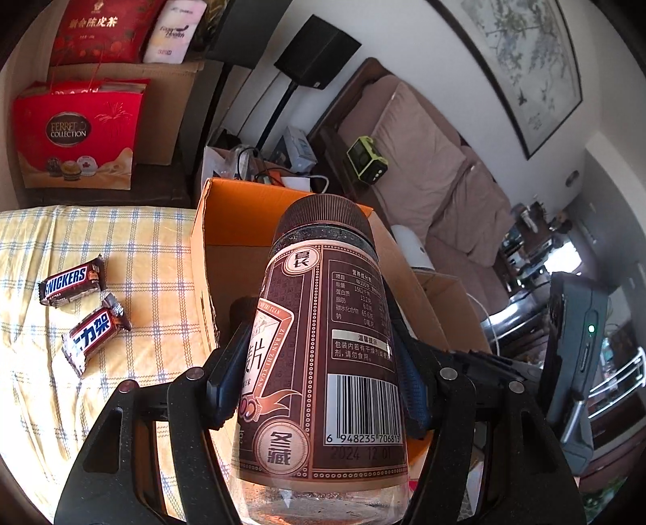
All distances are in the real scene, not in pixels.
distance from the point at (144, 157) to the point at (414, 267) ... 83.5 cm
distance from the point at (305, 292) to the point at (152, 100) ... 54.7 cm
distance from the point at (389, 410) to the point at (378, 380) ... 1.1 cm
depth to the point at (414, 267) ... 75.9 cm
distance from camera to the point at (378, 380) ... 7.1 cm
